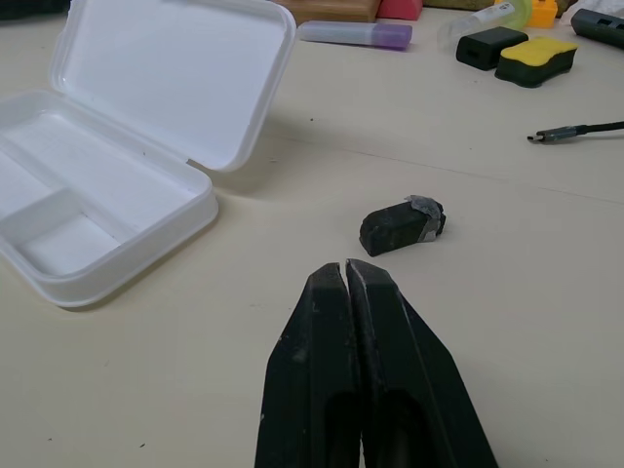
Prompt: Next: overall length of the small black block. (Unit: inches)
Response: 1.7 inches.

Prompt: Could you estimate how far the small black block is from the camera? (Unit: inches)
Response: 7.2 inches, roughly.

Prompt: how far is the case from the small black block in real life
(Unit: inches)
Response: 7.0 inches

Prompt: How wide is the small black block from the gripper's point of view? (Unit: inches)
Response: That'd be about 0.8 inches.

